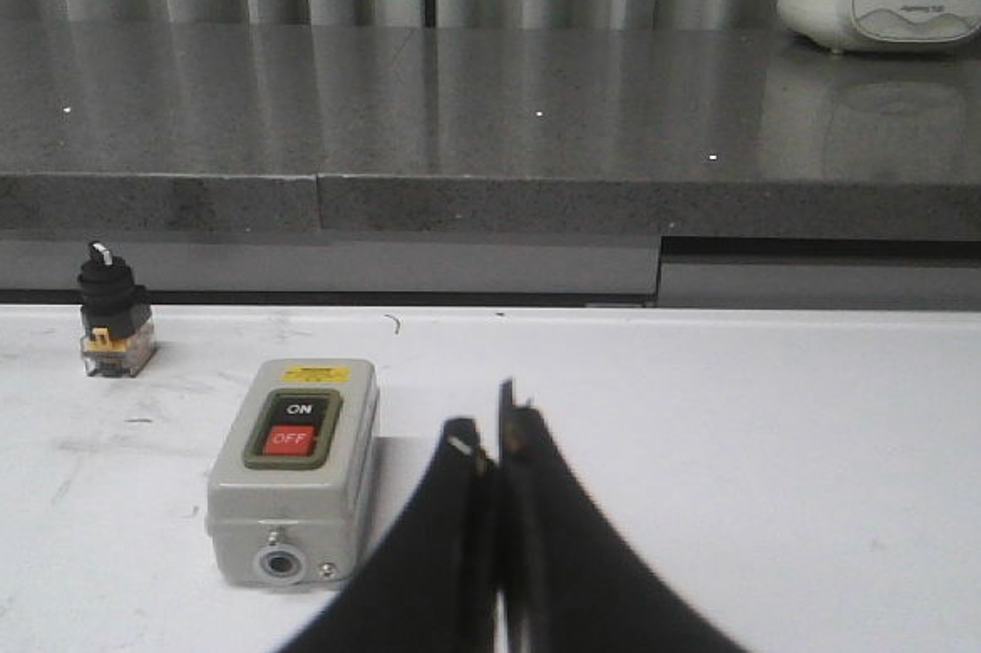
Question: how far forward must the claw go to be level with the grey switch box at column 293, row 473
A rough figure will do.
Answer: It's 17 cm.

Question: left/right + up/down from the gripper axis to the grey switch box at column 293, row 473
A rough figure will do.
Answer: Move the gripper 8 cm to the left and 12 cm down.

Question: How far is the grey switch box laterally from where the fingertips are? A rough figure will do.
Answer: Probably 8 cm to the left.

